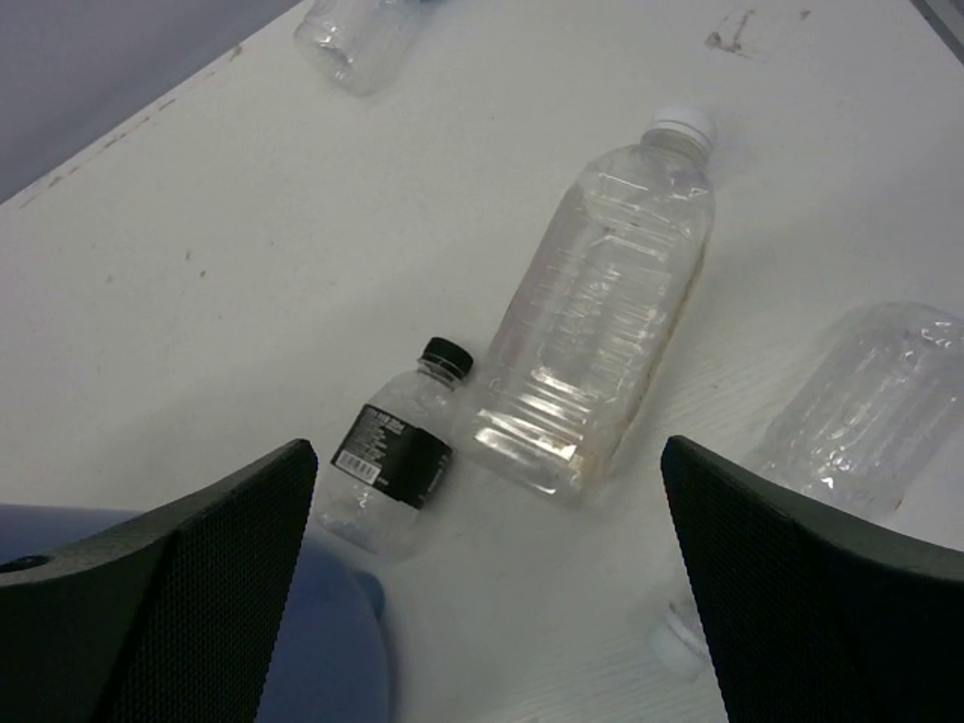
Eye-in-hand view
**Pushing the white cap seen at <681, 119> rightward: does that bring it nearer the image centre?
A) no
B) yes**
A) no

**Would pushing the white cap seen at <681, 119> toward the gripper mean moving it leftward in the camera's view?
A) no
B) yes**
B) yes

